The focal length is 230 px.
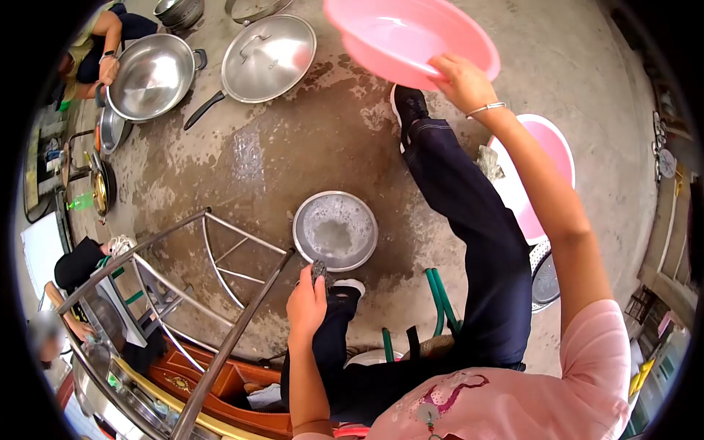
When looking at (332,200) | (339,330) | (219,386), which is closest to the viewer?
(339,330)

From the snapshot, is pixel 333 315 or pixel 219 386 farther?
pixel 219 386

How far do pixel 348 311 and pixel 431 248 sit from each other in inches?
13.40

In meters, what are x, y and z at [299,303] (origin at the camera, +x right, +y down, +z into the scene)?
(-0.108, 0.121, 0.372)

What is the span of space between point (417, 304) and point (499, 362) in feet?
1.575

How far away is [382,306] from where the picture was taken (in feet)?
2.735

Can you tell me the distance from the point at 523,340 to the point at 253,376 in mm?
1228

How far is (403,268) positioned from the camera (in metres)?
0.764

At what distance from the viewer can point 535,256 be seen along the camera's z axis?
0.597 meters

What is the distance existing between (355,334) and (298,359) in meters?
0.611

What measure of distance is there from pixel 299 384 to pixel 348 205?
48.8 cm

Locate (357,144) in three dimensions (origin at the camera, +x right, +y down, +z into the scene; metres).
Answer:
(-0.010, -0.261, 0.629)

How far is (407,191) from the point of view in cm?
66.6

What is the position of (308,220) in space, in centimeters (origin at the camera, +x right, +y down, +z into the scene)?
(-16.3, -4.2, 68.7)

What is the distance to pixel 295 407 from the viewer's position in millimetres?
308

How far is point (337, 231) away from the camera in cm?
69.7

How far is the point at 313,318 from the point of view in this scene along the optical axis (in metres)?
0.361

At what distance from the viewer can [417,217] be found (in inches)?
27.47

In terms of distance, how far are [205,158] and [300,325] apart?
0.699 m

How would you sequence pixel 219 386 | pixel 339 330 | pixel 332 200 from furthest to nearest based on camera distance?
pixel 219 386
pixel 332 200
pixel 339 330

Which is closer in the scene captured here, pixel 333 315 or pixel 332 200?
pixel 333 315

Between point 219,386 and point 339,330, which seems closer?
point 339,330

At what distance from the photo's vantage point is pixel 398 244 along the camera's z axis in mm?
729
